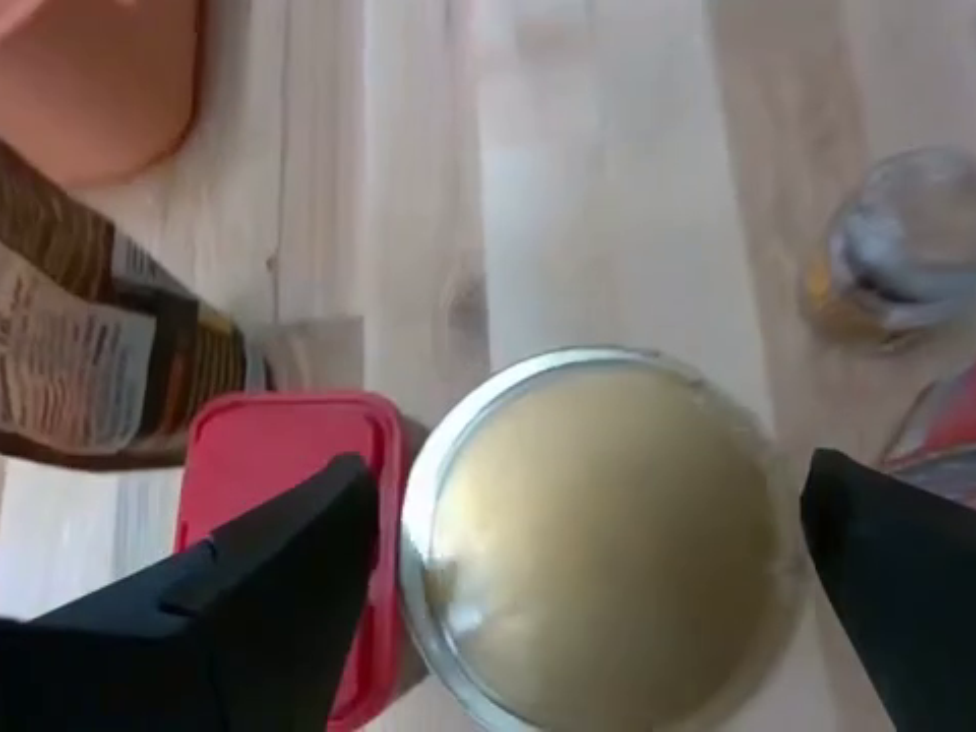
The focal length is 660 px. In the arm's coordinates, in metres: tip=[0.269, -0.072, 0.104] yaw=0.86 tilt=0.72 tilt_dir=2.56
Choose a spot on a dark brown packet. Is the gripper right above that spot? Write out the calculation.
Dark brown packet: pixel (55, 358)
Going straight down, the gripper lands at: (589, 487)
Offset right in the image ≈ -0.127 m
Offset up in the image ≈ 0.039 m
Image right, in the arm's axes = (cos(yaw), sin(yaw)) = (cos(0.86), sin(0.86)) = (0.652, 0.758)
Image up, in the arm's axes = (-sin(yaw), cos(yaw)) = (-0.758, 0.652)
Move = offset right × image right + offset up × image up = -0.127 × (0.652, 0.758) + 0.039 × (-0.758, 0.652) = (-0.112, -0.071) m
New position = tip + move = (0.269, -0.072) + (-0.112, -0.071) = (0.157, -0.143) m
Distance to move = √((-0.112)² + (-0.071)²) = 0.133 m
Lined up (within 0.02 m)? 0.133 ≥ 0.02, so no
